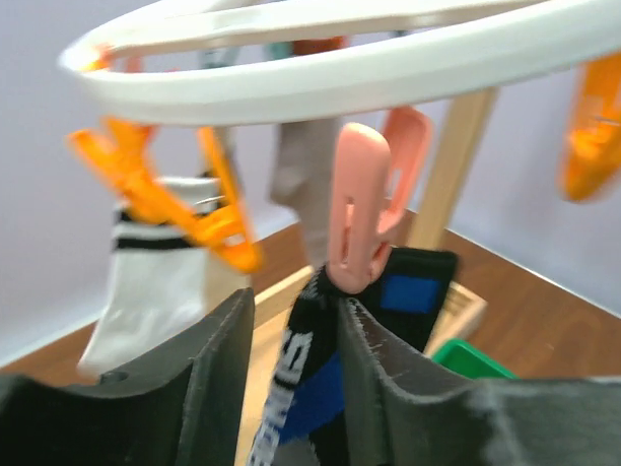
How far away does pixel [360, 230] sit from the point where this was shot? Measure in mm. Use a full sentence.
The depth of pixel [360, 230] is 117mm.
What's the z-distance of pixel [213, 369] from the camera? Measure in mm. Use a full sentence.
In camera coordinates, pixel [213, 369] has a depth of 89mm.
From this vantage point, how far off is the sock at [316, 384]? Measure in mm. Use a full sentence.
The sock at [316, 384] appears at a camera distance of 152mm.
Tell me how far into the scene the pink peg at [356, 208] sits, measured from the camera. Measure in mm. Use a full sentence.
The pink peg at [356, 208] lies at roughly 114mm from the camera.
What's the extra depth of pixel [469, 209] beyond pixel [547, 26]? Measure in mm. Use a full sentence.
Behind pixel [547, 26], at a greater camera distance, sits pixel [469, 209], by 752mm.
